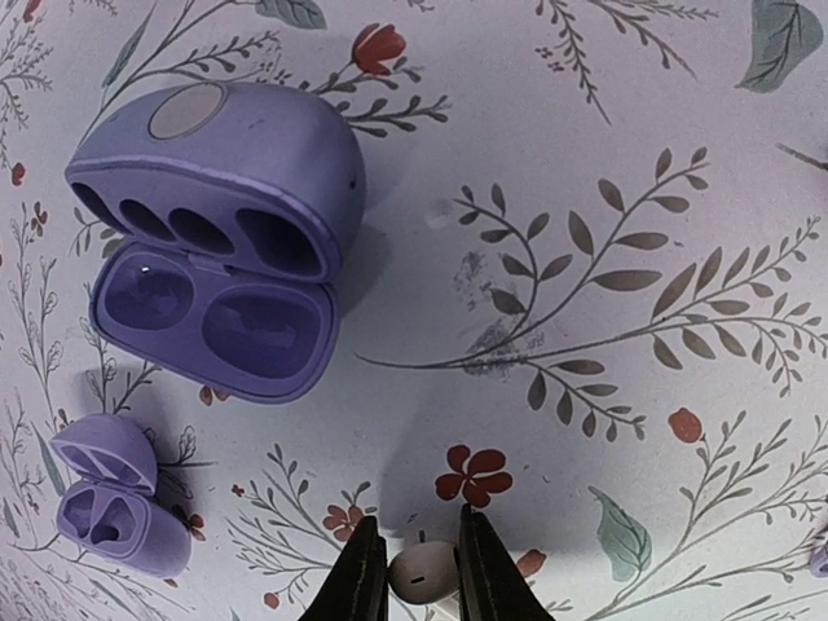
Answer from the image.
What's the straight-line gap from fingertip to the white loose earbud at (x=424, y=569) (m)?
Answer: 0.009 m
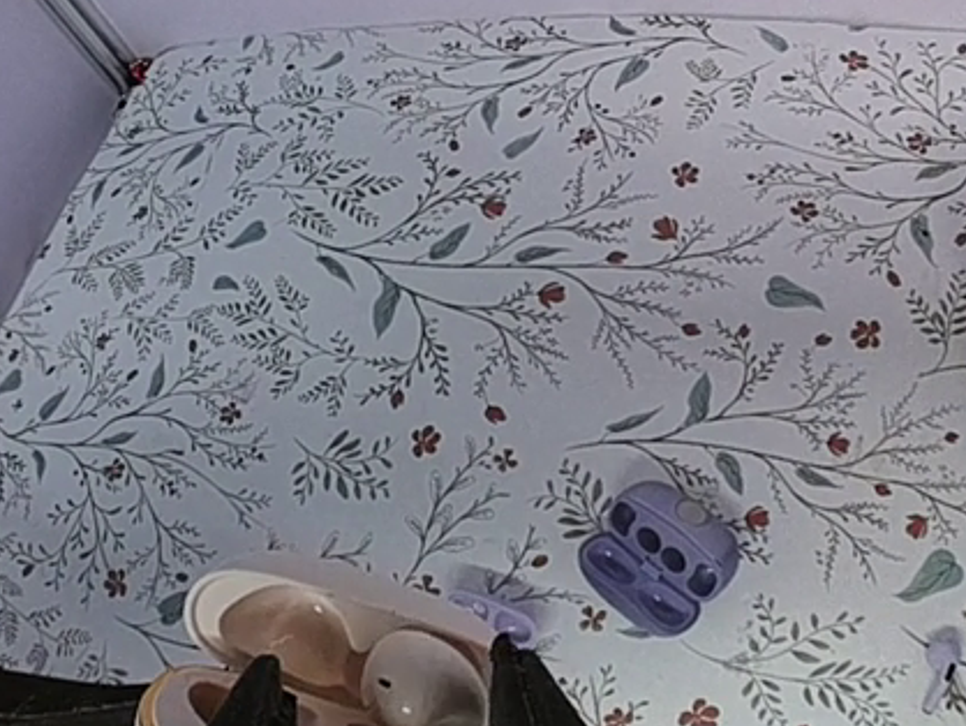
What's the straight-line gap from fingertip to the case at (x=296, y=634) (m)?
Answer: 0.022 m
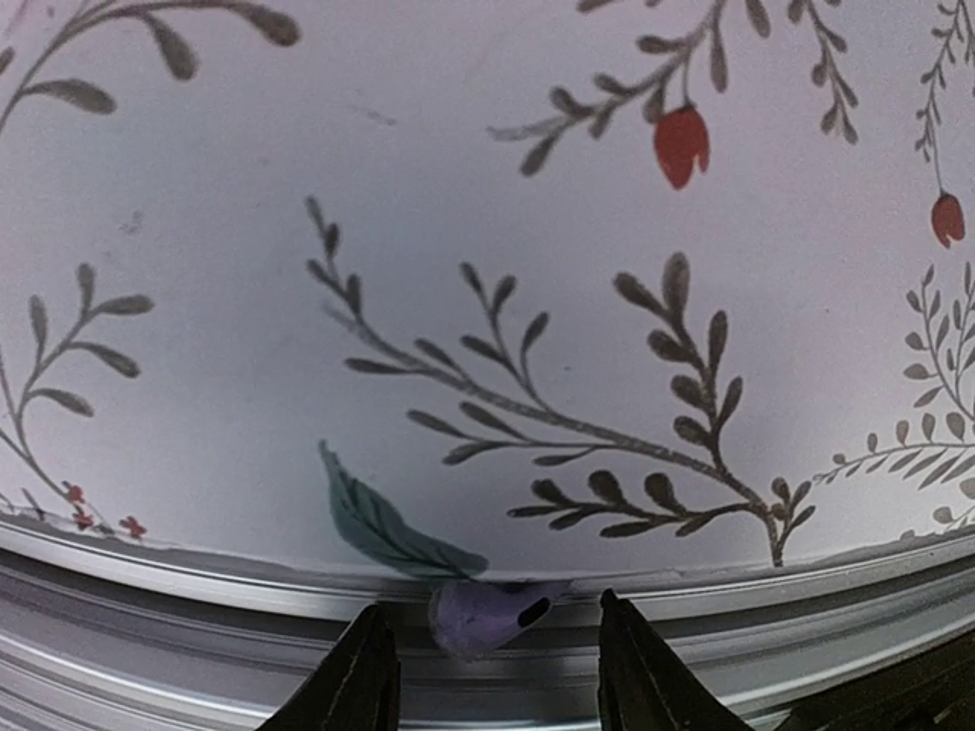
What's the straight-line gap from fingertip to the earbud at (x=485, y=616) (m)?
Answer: 0.014 m
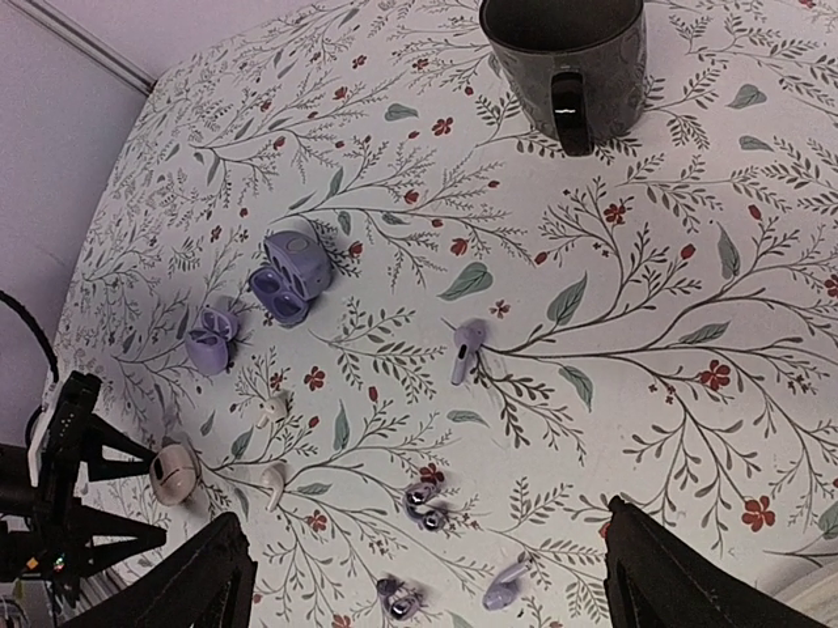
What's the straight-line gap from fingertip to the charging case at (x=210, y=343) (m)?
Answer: 0.285 m
